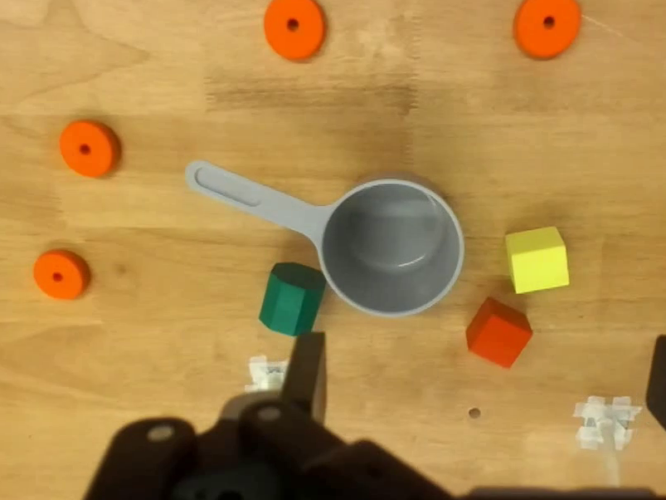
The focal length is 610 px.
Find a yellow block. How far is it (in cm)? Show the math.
Position in the image: (538, 262)
Edge pixels: (532, 230), (543, 290)
Size in the image = sqrt((543 - 532)^2 + (290 - 230)^2) = 61 px
Actual size ≈ 4.0 cm
Depth = focal length * actual size / size in the image = 610 * 4.0 / 61 = 40.0 cm
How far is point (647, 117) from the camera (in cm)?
37.8
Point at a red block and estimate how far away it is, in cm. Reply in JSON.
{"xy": [500, 337], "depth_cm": 40.6}
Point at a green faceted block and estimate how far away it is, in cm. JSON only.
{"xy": [292, 301], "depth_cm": 39.8}
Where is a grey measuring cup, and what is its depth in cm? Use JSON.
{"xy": [392, 232], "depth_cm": 41.3}
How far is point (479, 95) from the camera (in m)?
0.378
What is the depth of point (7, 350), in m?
0.469
